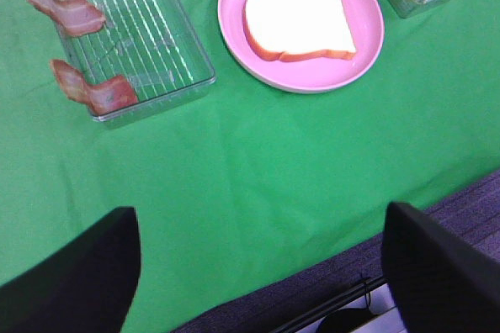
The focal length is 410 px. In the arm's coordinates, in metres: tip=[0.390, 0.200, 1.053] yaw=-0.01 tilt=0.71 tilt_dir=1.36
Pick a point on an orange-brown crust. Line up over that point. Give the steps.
Orange-brown crust: pixel (266, 55)
Spot straight below the gripper: (199, 255)
Gap right in the picture ≈ 0.067 m
Gap up in the picture ≈ 0.230 m
Picture right, in the arm's axes = (cos(yaw), sin(yaw)) = (cos(-0.01), sin(-0.01)) = (1.000, -0.010)
Picture up, in the arm's axes = (-sin(yaw), cos(yaw)) = (0.010, 1.000)
Move = gap right × picture right + gap up × picture up = 0.067 × (1.000, -0.010) + 0.230 × (0.010, 1.000) = (0.069, 0.229) m
Target = tip + move = (0.390, 0.200) + (0.069, 0.229) = (0.459, 0.429) m
Distance to move = √(0.069² + 0.229²) = 0.239 m
Lined up already (within 0.02 m)? 0.239 ≥ 0.02, so no
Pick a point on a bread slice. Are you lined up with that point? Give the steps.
Bread slice: pixel (294, 23)
Spot straight below the gripper: (199, 255)
Gap right in the picture ≈ 0.099 m
Gap up in the picture ≈ 0.272 m
Picture right, in the arm's axes = (cos(yaw), sin(yaw)) = (cos(-0.01), sin(-0.01)) = (1.000, -0.010)
Picture up, in the arm's axes = (-sin(yaw), cos(yaw)) = (0.010, 1.000)
Move = gap right × picture right + gap up × picture up = 0.099 × (1.000, -0.010) + 0.272 × (0.010, 1.000) = (0.102, 0.271) m
Target = tip + move = (0.390, 0.200) + (0.102, 0.271) = (0.492, 0.471) m
Distance to move = √(0.102² + 0.271²) = 0.290 m
Lined up (within 0.02 m)? 0.290 ≥ 0.02, so no
